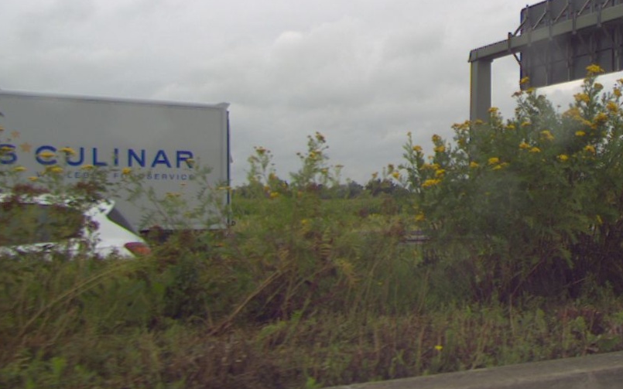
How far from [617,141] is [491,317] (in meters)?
1.92

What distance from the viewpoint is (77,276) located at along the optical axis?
3452 mm

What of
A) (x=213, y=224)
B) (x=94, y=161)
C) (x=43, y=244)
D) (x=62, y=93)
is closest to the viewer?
(x=94, y=161)

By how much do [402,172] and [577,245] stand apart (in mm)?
1294

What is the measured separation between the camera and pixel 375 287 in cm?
387

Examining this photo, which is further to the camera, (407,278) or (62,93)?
(62,93)

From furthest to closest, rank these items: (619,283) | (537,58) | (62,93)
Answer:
(537,58), (62,93), (619,283)

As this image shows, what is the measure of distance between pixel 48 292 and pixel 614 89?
3478 mm

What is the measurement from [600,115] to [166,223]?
2.83 m

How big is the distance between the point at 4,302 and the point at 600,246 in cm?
334

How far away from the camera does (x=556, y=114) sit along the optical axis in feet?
16.5

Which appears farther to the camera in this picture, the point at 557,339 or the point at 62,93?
the point at 62,93

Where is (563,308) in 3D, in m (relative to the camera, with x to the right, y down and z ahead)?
(1.24, 0.54, 3.63)

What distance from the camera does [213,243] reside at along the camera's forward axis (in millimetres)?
3797

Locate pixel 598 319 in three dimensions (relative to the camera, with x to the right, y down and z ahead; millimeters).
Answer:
(1279, 535, 3258)

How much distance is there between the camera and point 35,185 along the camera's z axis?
3.66 meters

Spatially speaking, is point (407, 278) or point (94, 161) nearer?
point (94, 161)

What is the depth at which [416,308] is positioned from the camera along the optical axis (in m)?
3.66

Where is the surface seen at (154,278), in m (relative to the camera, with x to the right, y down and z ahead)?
(-0.74, 0.38, 3.79)

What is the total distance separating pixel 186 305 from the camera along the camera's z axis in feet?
12.5

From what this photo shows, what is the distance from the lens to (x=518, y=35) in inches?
1022

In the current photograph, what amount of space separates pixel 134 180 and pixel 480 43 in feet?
85.9

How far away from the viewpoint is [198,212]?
3948 millimetres
